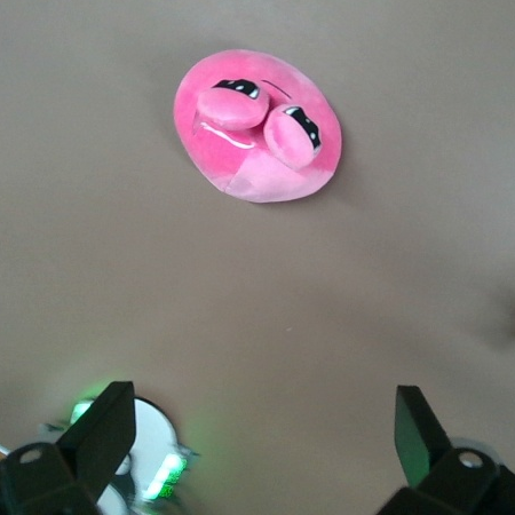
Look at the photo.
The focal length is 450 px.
the pink toy at (259,131) z distance from camera ... 0.406 m.
the pink toy at (259,131) vertical misalignment, end effector frame ... Up: 0.145 m.
the pink toy at (259,131) left/right of gripper ... Left.
